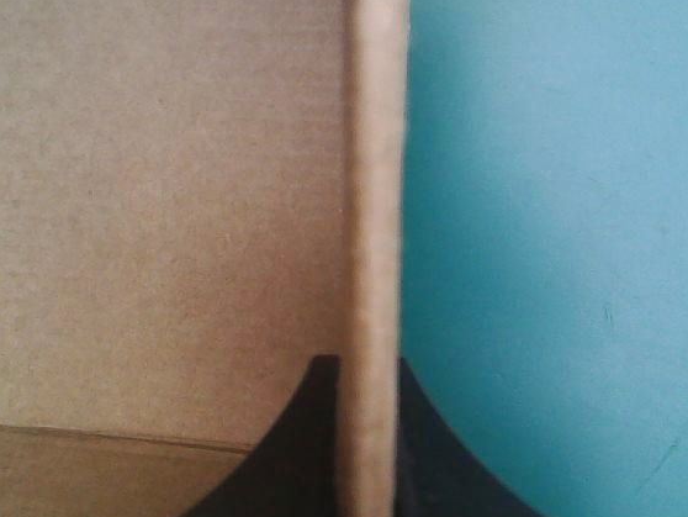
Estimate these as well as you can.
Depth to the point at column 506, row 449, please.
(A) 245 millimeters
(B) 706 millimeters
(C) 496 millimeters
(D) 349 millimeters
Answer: (A)
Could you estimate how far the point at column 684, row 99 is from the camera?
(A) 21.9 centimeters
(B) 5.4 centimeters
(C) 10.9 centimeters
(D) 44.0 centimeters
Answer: (A)
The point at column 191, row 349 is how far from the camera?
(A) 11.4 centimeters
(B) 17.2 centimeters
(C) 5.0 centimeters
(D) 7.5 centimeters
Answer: (B)
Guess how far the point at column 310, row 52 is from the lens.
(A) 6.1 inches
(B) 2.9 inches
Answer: (A)
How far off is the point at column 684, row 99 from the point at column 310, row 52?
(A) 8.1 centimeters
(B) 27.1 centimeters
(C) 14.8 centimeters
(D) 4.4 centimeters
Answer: (C)
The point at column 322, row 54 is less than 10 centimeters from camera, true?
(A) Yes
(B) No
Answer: (B)
